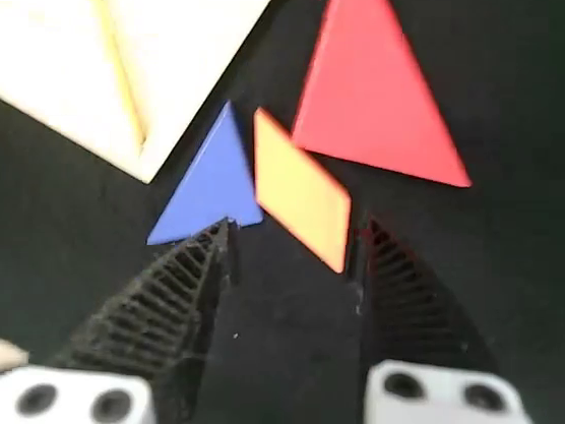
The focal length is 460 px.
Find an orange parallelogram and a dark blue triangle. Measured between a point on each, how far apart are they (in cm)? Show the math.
Orange parallelogram: at (301, 190), depth: about 17.7 cm
Dark blue triangle: at (209, 186), depth: about 17.3 cm
Offset in the image plane: about 3.5 cm
Depth offset = 17.7 - 17.3 = 0.4 cm
Total distance = sqrt(offset in the image plane^2 + depth offset^2) = sqrt(3.5^2 + 0.4^2) = 3.5 cm
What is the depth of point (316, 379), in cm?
22.1
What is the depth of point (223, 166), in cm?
16.9
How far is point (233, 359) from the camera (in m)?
0.217
